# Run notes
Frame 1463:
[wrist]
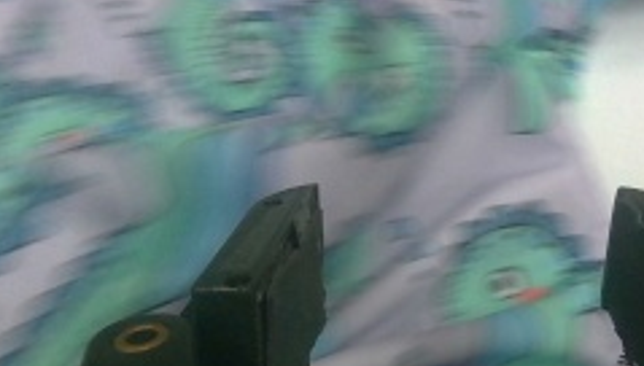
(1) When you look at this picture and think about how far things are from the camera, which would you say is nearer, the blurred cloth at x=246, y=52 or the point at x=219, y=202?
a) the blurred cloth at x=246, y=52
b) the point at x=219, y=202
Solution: b
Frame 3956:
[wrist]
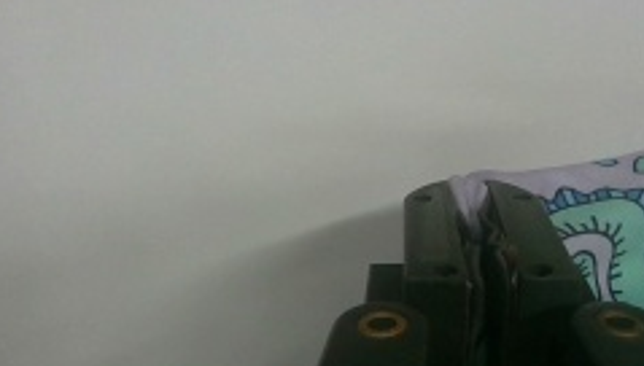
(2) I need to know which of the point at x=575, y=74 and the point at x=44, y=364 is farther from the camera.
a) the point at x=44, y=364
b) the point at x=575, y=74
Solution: b
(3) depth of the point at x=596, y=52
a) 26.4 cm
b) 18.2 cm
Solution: b
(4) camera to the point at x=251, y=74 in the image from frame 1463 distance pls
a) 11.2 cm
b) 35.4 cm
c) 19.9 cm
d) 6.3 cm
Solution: c
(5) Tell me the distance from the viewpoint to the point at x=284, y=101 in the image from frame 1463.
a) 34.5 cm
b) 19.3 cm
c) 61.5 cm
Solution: b
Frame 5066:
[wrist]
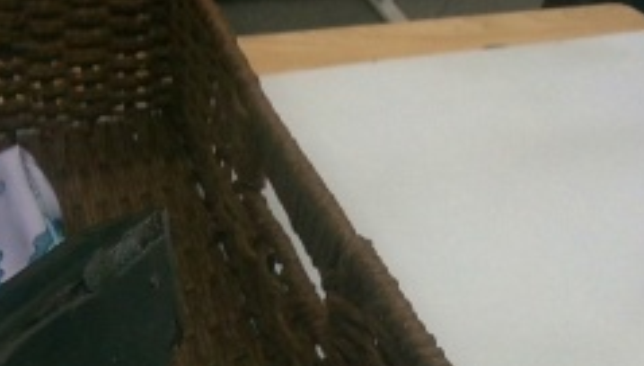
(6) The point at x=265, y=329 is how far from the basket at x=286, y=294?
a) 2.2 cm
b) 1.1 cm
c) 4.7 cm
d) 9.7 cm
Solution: c
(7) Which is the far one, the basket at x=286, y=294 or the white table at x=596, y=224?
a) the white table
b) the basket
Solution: a
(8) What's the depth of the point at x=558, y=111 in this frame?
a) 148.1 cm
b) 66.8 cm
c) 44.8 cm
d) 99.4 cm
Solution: c
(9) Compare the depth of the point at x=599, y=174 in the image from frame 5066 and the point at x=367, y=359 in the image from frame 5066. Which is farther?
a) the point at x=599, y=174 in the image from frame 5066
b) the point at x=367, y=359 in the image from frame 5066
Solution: a
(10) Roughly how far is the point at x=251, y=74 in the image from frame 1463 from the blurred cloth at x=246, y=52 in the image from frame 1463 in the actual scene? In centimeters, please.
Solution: 0.9 cm
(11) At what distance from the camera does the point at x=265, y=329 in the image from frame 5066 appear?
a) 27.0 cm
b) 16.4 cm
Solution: a
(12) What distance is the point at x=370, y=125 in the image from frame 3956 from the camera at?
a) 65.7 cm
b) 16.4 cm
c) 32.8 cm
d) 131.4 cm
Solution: b
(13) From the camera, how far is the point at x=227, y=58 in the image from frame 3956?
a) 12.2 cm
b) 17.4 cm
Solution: b
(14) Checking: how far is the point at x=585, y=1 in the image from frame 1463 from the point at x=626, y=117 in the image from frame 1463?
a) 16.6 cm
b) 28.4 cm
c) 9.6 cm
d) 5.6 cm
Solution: d
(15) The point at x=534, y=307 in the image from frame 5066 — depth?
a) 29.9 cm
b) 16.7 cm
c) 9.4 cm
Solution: a
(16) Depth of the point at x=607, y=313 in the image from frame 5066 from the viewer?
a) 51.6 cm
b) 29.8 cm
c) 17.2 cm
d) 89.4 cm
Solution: b
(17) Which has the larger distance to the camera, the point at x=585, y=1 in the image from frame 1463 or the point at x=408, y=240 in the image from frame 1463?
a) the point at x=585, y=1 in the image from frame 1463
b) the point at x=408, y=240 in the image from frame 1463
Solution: a
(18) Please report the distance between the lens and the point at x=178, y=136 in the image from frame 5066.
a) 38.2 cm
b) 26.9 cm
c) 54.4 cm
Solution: a
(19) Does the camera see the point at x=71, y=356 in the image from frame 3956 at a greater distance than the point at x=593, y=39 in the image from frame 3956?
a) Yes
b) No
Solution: b
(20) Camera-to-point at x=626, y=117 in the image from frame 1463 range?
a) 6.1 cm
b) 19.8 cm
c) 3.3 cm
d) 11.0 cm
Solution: b
